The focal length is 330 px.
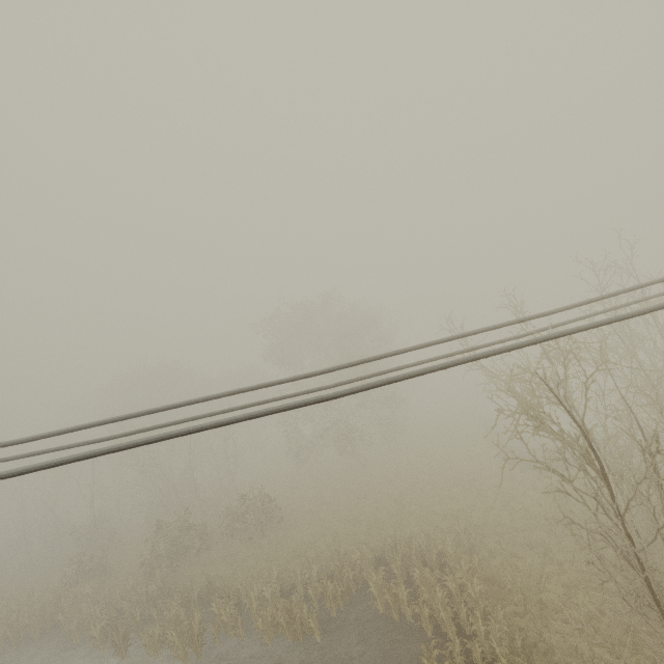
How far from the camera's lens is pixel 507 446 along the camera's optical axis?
2838cm

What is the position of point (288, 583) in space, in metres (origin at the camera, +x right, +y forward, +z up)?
(-2.45, 18.88, -14.30)

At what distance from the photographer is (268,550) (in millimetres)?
22500

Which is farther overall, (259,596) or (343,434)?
(343,434)

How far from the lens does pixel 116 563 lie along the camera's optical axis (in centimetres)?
2752

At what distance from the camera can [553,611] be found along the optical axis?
11922 millimetres

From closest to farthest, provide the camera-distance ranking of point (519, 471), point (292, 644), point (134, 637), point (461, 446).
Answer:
point (292, 644)
point (134, 637)
point (519, 471)
point (461, 446)

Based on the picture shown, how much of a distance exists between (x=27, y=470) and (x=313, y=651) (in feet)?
53.7

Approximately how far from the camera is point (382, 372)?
6324mm

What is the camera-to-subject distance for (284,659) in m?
14.0

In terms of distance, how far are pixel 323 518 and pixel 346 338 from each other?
1461 centimetres

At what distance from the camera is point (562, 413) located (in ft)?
106

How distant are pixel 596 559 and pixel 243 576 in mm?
18634

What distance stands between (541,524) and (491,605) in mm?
6428

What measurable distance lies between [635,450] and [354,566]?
19.3 metres

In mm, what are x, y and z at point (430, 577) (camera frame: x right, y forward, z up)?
(4312, 14602, -10791)

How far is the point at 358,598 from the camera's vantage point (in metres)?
16.2

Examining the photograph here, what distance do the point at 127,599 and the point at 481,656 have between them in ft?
65.6

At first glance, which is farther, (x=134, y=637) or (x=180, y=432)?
(x=134, y=637)

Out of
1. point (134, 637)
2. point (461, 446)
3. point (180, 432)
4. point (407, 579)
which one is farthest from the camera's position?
point (461, 446)

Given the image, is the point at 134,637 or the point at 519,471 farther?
the point at 519,471

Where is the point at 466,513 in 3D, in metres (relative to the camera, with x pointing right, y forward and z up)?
(7.97, 19.70, -10.74)
